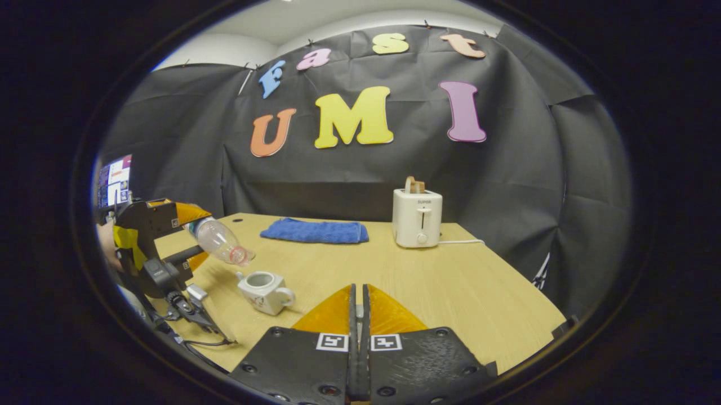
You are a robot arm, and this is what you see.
Of the spot at <273, 259> and the spot at <243, 118>, which lies nearer to the camera?
Options: the spot at <273, 259> | the spot at <243, 118>
the spot at <273, 259>

Which of the spot at <339, 131> and the spot at <226, 121> is at the front, depth-wise?
Options: the spot at <339, 131> | the spot at <226, 121>
the spot at <339, 131>

Out of the spot at <251, 106> and the spot at <394, 136>, which is closer in?
Options: the spot at <394, 136> | the spot at <251, 106>
the spot at <394, 136>

What depth would a depth sensor at the camera report for the spot at <501, 276>?
Options: 0.294 meters | 0.115 meters | 0.471 meters | 0.184 meters
0.294 meters

Please compute the straight-line distance between the spot at <251, 106> and the spot at <226, 121>.
Options: 0.251 meters | 0.953 meters | 0.489 meters | 1.856 meters
0.251 meters

